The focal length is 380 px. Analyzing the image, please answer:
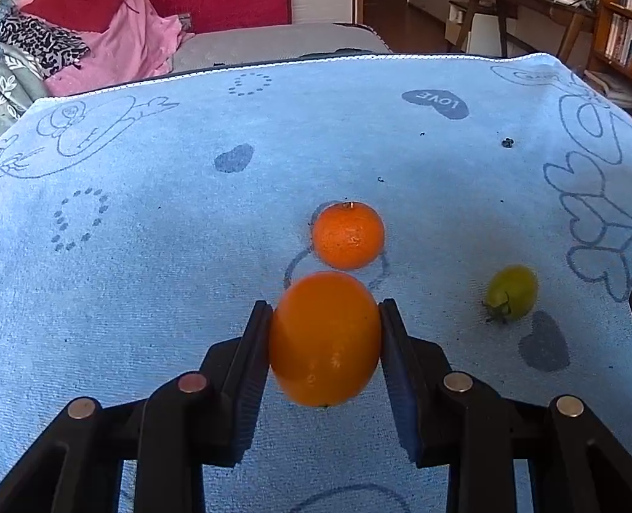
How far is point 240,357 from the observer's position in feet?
0.307

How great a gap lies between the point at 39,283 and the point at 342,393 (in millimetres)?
207

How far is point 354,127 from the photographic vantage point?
315 millimetres

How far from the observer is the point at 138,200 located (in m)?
0.251

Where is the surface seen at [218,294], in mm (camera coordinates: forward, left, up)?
(200, 53, -21)

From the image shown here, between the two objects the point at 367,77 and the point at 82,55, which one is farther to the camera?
the point at 82,55

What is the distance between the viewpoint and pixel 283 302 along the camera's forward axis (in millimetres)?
116

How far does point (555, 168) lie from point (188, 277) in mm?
295

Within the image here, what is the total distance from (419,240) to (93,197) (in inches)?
9.41

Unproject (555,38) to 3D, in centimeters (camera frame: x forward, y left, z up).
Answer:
(172.7, -150.8, 132.0)

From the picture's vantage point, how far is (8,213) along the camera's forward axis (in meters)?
0.240

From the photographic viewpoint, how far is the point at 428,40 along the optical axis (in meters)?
3.011

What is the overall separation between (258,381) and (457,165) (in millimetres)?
240

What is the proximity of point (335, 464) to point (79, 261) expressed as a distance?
0.193 metres

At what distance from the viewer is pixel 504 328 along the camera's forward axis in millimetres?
179

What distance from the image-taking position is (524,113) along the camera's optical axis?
32.7cm

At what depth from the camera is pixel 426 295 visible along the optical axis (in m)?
0.197

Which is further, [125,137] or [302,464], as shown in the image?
[125,137]

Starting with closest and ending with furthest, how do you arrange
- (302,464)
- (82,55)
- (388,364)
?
(388,364), (302,464), (82,55)

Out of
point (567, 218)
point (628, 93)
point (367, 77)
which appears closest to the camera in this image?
point (567, 218)

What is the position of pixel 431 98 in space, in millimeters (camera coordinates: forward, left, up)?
(361, -122, 165)

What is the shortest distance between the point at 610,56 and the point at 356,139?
68.91 inches

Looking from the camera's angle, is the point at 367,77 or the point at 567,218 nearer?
the point at 567,218
